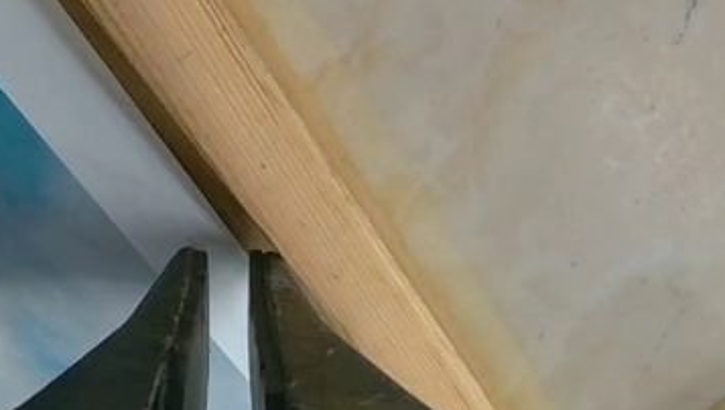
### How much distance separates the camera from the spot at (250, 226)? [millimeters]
Around 149 millimeters.

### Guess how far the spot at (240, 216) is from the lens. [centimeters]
The spot at (240, 216) sits about 14.7 centimeters away.

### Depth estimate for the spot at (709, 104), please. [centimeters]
It's 19.2 centimeters away.

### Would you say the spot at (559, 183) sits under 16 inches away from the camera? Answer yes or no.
yes

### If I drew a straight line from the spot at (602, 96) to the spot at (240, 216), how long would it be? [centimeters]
About 7.7 centimeters, straight-line.

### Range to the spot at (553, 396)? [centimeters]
I'd estimate 21.7 centimeters.

